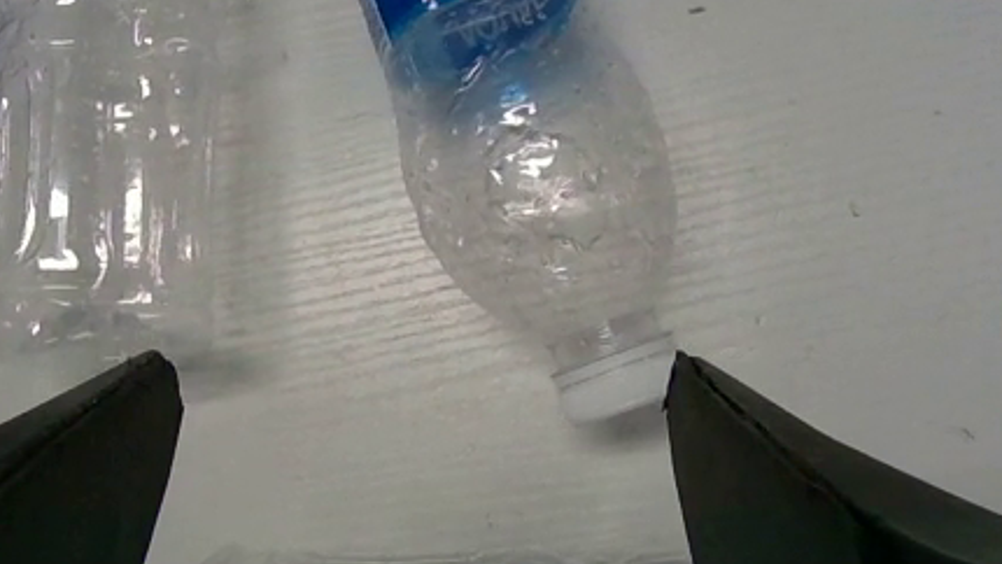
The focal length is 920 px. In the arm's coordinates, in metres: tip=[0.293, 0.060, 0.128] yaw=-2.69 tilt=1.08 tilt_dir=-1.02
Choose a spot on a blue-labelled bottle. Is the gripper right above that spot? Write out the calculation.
Blue-labelled bottle: pixel (534, 147)
Going straight down, the gripper lands at: (511, 407)
Offset right in the image ~ 0.013 m
Offset up in the image ~ 0.057 m
Image right, in the arm's axes = (cos(yaw), sin(yaw)) = (cos(-2.69), sin(-2.69)) = (-0.900, -0.436)
Image up, in the arm's axes = (-sin(yaw), cos(yaw)) = (0.436, -0.900)
Move = offset right * image right + offset up * image up = 0.013 * (-0.900, -0.436) + 0.057 * (0.436, -0.900) = (0.013, -0.057) m
New position = tip + move = (0.293, 0.060) + (0.013, -0.057) = (0.306, 0.003) m
Length of the move = sqrt(0.013**2 + (-0.057)**2) = 0.058 m
Lined up (within 0.02 m)? 0.058 >= 0.02, so no
